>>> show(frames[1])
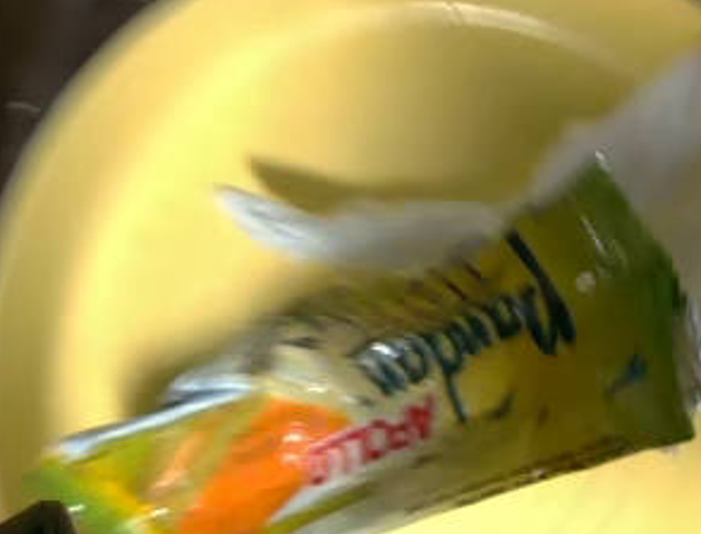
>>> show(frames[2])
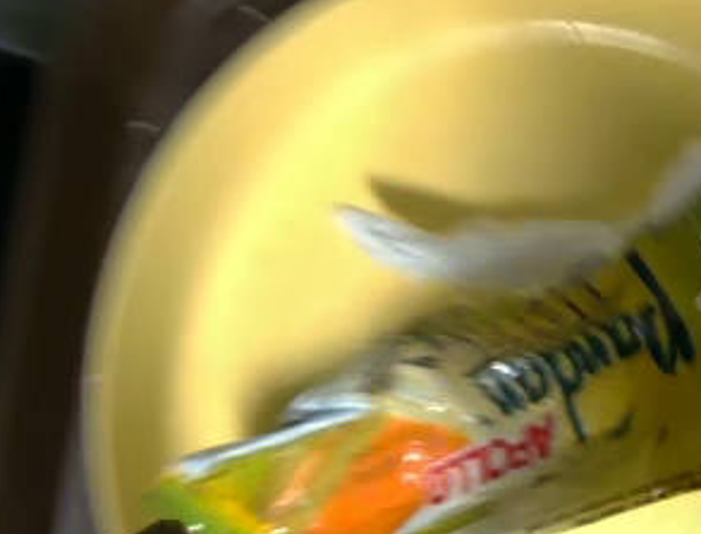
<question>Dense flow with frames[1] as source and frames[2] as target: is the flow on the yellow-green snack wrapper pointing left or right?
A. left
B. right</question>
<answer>B</answer>
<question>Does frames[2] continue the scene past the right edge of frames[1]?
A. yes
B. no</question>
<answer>B</answer>
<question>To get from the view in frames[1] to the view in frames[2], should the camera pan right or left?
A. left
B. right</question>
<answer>A</answer>
